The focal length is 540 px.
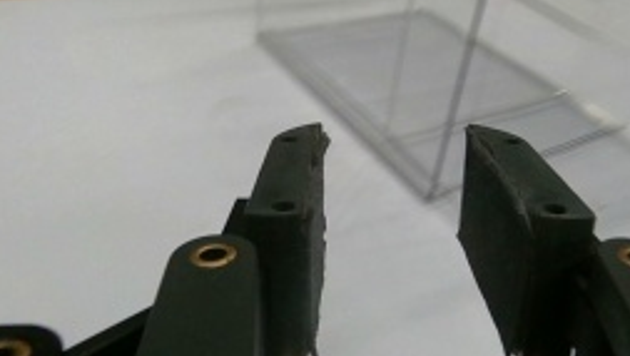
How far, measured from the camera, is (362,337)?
193 millimetres

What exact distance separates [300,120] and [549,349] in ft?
0.75

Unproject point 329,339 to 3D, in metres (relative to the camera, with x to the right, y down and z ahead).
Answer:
(0.005, 0.056, 0.192)

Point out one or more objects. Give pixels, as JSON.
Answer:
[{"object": "clear box", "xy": [486, 38]}]

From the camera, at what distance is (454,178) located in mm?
264

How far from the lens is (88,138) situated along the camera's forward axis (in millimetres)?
266

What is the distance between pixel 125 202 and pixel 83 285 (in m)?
0.04

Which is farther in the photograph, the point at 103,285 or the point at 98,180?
the point at 98,180

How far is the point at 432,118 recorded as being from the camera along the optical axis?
0.825 feet

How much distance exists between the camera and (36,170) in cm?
24.5

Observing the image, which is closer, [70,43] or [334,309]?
[334,309]

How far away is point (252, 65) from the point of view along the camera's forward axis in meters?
0.34

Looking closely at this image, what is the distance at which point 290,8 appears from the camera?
1.073 ft

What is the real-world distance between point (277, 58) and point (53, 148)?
14.5 cm

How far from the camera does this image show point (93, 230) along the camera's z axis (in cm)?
22.2

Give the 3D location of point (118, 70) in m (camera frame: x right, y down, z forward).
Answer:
(-0.114, -0.063, 0.317)

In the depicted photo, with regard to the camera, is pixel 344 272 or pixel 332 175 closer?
pixel 344 272

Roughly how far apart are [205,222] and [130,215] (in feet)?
0.10
